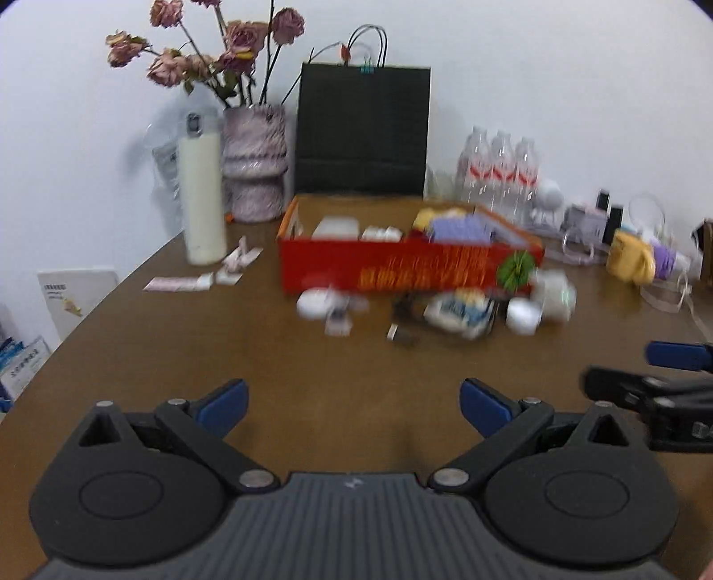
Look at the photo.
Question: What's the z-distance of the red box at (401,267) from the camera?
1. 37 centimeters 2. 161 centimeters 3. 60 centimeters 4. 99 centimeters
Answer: 1

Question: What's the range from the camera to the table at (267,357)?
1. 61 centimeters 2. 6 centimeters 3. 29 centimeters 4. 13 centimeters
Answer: 3

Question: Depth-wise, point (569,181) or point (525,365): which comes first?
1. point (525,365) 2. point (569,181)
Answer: 1

